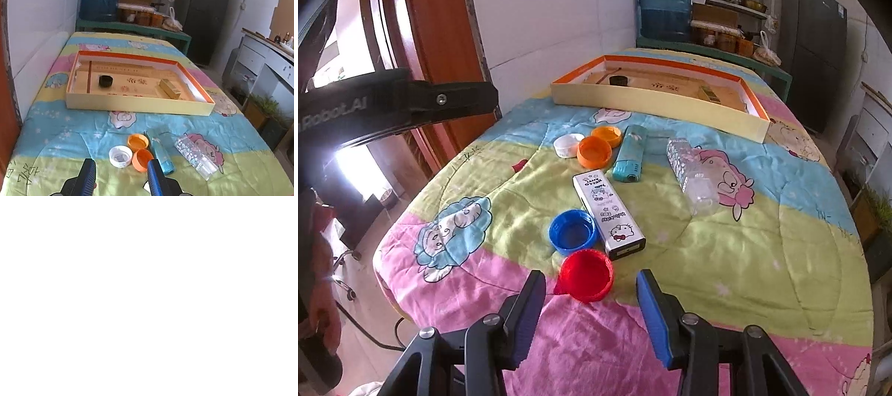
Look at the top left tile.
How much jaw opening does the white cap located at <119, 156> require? approx. 3.1 centimeters
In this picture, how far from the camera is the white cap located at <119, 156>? approx. 23.7 centimeters
